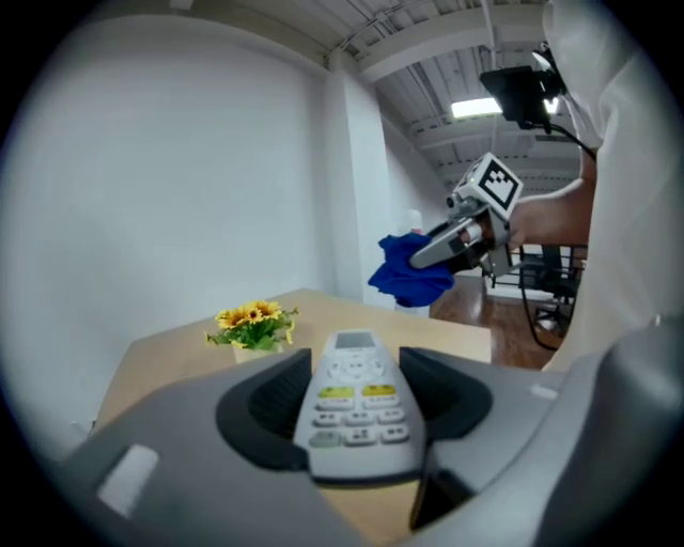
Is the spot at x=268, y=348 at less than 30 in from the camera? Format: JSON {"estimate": true}
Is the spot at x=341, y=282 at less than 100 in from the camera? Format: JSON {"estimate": true}
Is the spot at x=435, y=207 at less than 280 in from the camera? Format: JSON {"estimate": true}
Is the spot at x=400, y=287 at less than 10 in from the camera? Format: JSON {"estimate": true}
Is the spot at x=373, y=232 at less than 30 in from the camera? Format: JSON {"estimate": false}
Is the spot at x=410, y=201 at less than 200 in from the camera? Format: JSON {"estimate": true}
